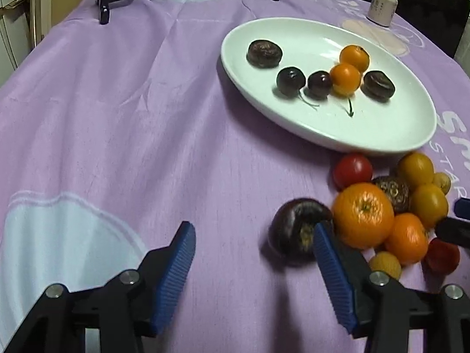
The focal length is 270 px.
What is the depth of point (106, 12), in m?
0.36
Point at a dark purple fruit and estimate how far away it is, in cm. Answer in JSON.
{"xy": [319, 85], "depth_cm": 25.3}
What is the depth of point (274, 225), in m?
0.15
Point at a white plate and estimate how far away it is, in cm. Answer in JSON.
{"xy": [396, 126], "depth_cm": 26.5}
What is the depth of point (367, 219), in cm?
15.4
